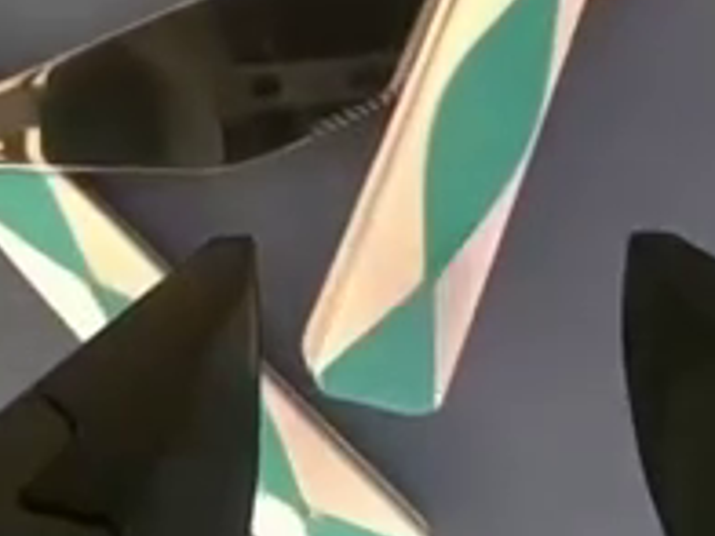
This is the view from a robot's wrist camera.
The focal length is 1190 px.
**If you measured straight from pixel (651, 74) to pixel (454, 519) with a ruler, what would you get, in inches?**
2.3

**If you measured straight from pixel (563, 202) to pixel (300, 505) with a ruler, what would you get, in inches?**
1.8

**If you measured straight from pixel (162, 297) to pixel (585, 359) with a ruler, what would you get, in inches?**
2.6

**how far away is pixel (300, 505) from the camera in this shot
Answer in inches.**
5.6

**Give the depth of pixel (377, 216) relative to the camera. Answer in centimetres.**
11.6

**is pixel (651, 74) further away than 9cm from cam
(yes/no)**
Yes.

